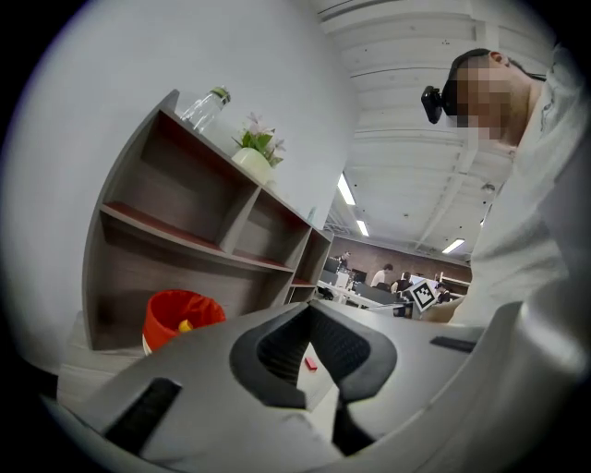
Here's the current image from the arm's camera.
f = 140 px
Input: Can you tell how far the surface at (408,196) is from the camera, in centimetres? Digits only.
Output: 224.7
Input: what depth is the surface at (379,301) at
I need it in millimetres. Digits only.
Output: 2161
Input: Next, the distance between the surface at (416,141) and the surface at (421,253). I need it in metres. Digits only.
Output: 4.117
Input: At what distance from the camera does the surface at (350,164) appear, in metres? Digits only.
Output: 2.220
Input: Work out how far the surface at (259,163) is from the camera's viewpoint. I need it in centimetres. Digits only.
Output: 36.4
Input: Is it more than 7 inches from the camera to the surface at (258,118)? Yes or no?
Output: Yes
